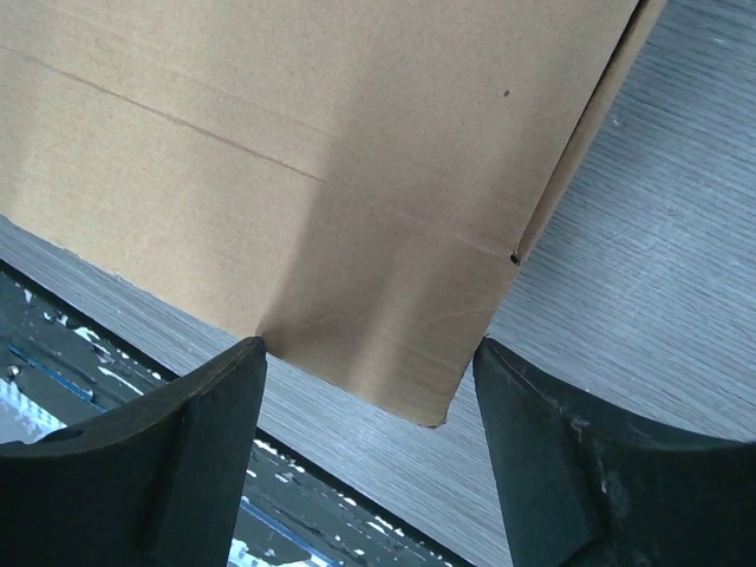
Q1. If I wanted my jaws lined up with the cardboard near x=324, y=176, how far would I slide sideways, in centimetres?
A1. left 1.1 centimetres

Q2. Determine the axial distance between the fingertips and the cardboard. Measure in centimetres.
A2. around 2.5 centimetres

